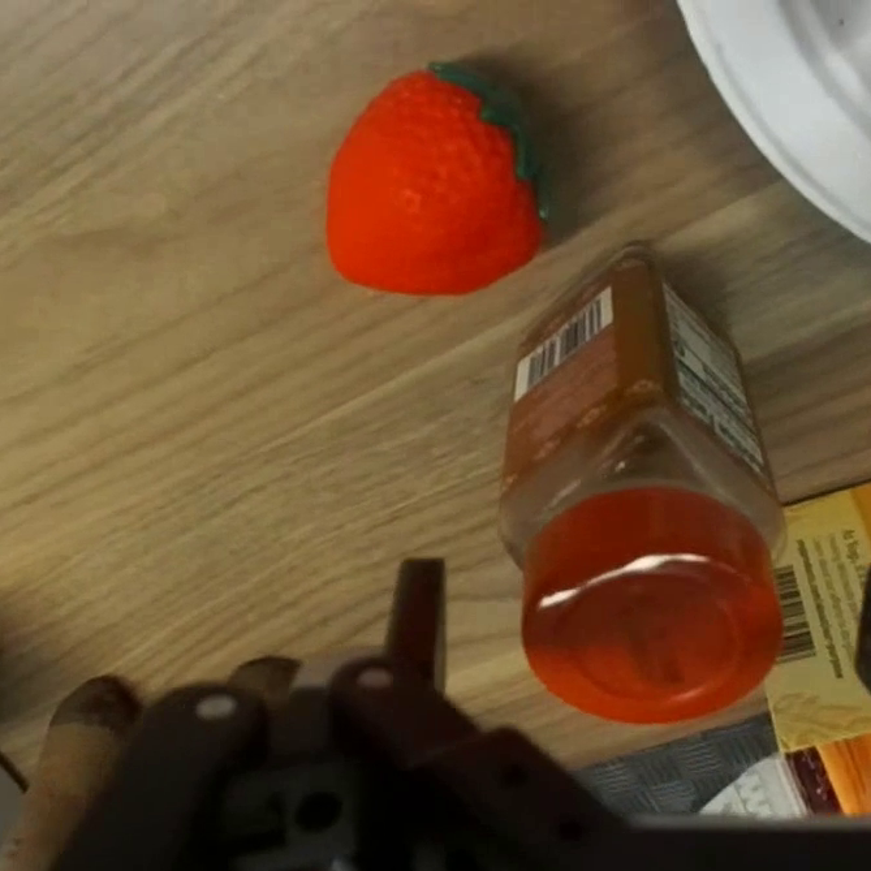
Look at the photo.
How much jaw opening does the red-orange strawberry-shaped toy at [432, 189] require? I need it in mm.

Around 45 mm.

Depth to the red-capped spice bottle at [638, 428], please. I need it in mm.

Around 170 mm.

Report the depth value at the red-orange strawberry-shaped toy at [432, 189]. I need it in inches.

Around 7.3 in.

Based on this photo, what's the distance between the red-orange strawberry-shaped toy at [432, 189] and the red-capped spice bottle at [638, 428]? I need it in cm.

Around 6.2 cm.

